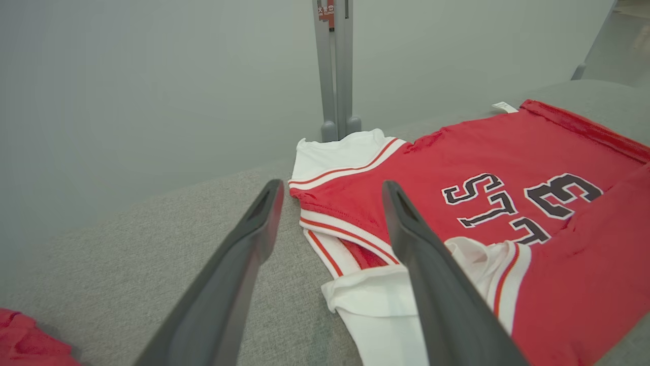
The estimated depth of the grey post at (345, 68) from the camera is 57.0 centimeters.
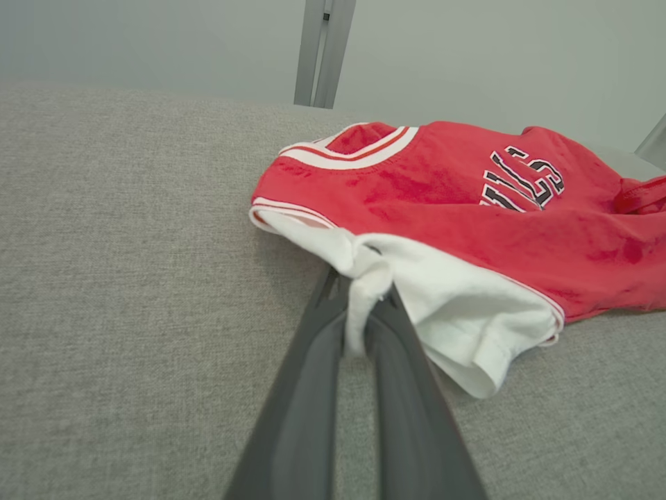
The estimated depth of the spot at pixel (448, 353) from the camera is 13.3 centimeters.
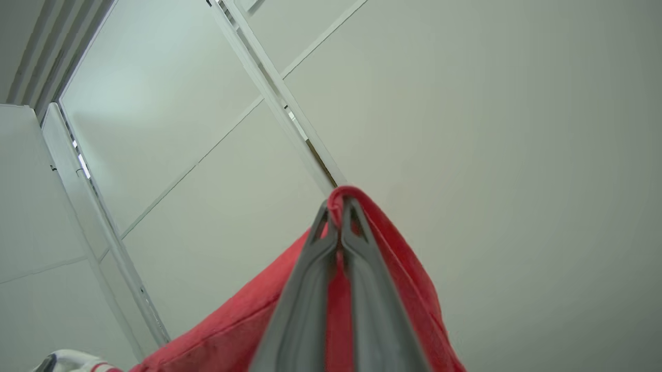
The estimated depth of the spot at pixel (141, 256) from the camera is 110.7 centimeters.
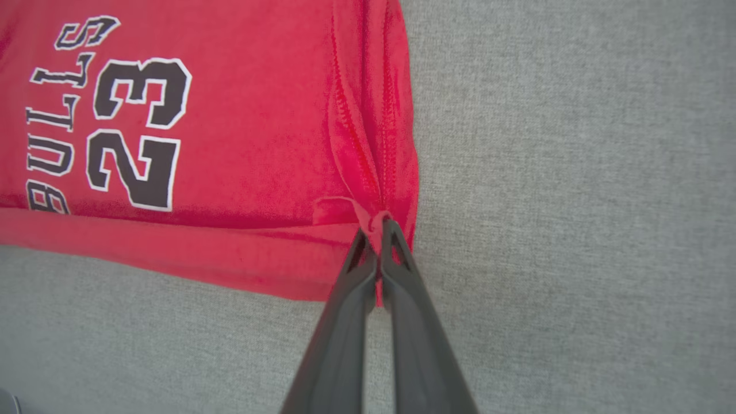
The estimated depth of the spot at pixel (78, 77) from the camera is 18.4 centimeters.
